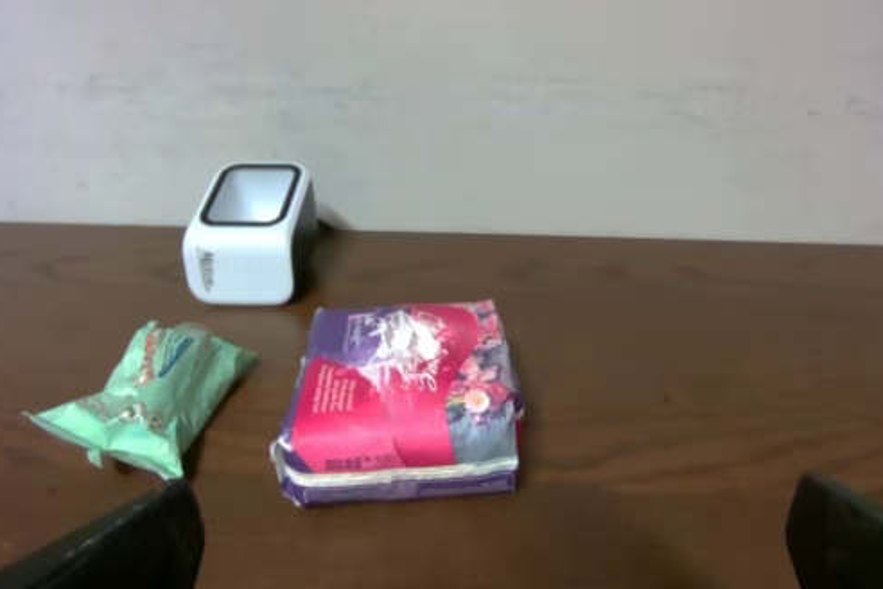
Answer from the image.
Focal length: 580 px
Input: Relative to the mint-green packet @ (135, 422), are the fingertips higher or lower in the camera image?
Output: Lower.
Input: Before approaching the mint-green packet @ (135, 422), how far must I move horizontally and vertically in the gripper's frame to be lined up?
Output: 18.9 centimeters left and 10.7 centimeters down.
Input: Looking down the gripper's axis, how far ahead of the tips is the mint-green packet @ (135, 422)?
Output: 18.6 centimeters.
